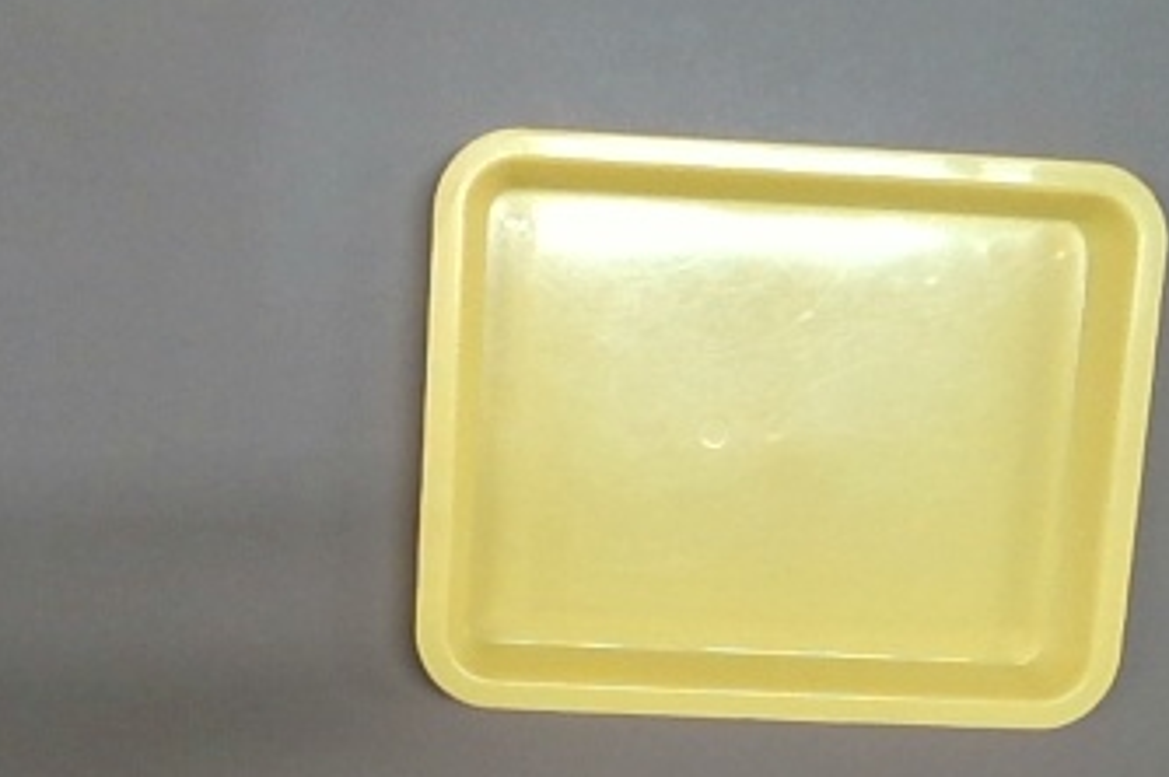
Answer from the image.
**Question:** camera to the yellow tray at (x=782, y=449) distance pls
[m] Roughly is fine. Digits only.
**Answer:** 0.64

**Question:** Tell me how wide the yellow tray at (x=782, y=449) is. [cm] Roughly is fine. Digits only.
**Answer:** 33

